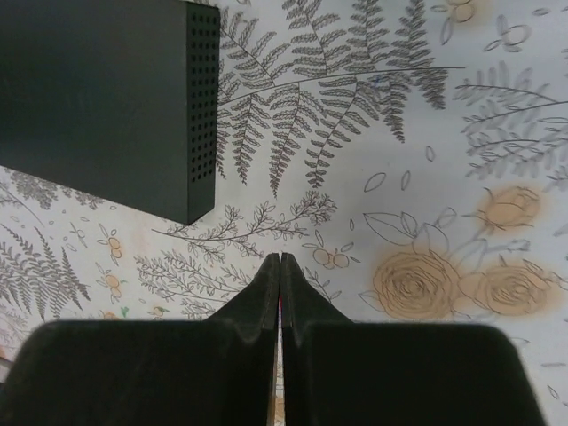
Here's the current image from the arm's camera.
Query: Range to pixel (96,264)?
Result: Around 26.0 cm
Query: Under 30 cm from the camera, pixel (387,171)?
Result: Yes
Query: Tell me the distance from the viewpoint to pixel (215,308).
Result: Around 23.0 cm
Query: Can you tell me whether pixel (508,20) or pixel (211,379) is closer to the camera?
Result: Pixel (211,379)
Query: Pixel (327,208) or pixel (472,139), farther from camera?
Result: Pixel (327,208)
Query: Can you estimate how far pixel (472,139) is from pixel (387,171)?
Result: Around 3.5 cm
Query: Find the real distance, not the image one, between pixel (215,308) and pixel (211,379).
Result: Around 20.8 cm
